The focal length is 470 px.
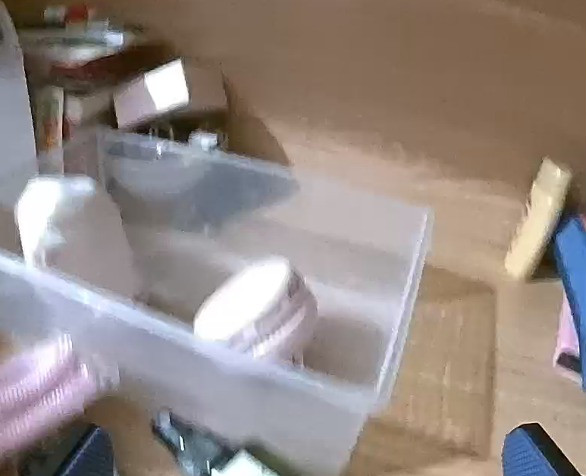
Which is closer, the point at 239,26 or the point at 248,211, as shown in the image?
the point at 248,211

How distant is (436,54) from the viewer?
0.342 meters

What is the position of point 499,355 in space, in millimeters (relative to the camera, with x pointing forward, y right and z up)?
(279, 135, -75)

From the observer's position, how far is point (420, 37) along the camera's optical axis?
340 millimetres

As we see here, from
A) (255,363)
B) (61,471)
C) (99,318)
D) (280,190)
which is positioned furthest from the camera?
(280,190)

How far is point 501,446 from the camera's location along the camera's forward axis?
0.716ft

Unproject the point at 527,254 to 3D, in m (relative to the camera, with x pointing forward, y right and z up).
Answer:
(0.342, 0.187, -0.009)

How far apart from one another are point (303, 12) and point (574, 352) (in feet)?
1.071

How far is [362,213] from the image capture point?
29.2 cm

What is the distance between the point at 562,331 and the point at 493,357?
5.9cm

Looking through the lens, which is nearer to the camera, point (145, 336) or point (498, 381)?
point (145, 336)

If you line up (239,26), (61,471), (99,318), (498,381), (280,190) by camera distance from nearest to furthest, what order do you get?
1. (61,471)
2. (99,318)
3. (498,381)
4. (280,190)
5. (239,26)

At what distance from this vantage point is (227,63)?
1.300ft

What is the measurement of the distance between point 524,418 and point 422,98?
0.836ft

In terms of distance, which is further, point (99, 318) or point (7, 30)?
point (7, 30)

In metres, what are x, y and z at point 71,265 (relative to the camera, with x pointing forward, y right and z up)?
(0.212, -0.108, -0.011)

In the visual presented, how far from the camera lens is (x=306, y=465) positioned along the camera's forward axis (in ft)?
0.631

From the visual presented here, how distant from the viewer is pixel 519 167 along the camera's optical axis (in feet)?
1.183

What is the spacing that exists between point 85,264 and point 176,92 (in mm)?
175

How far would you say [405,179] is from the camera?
40.0 centimetres

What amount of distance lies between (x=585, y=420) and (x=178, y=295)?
27.6 cm

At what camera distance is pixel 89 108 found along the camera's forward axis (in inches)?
13.55

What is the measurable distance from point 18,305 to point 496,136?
36.0 cm
